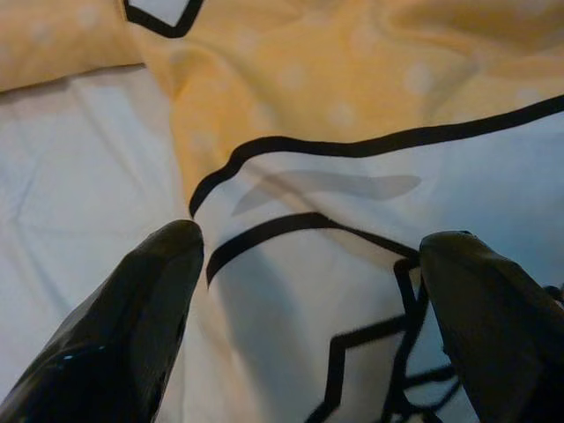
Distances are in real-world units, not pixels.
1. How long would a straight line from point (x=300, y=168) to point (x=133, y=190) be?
about 9.1 cm
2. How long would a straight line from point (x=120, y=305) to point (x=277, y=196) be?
about 7.5 cm
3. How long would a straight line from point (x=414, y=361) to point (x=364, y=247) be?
about 3.8 cm
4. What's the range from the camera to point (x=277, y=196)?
about 12.9 cm
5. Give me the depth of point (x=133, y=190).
about 17.3 cm
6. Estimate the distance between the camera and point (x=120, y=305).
about 6.3 cm
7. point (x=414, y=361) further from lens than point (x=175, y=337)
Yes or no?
yes
